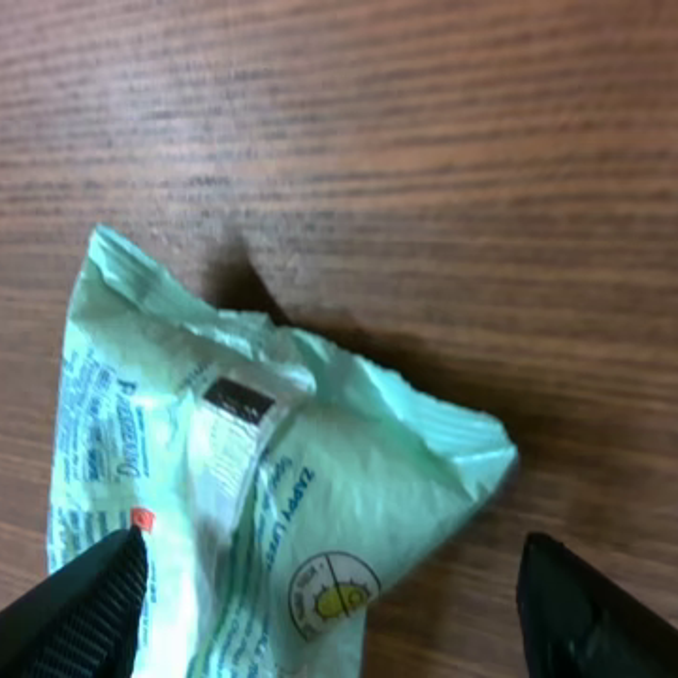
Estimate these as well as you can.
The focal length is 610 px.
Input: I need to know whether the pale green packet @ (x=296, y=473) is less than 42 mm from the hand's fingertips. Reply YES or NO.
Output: YES
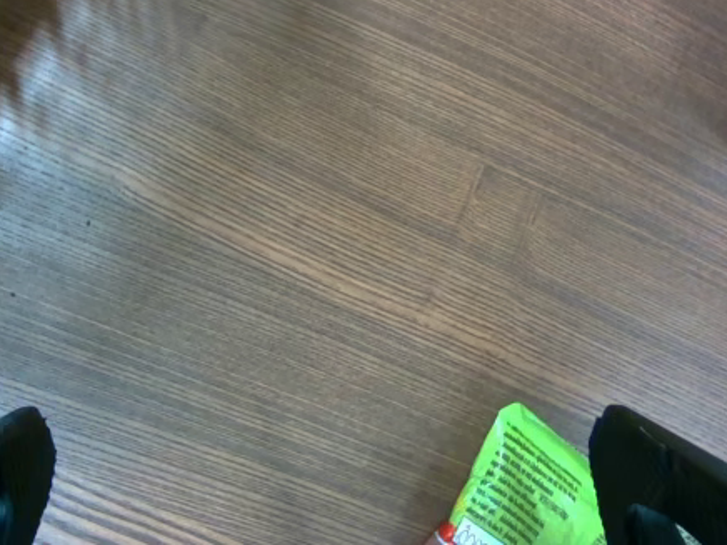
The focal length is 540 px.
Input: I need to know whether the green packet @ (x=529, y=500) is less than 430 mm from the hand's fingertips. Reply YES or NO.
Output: YES
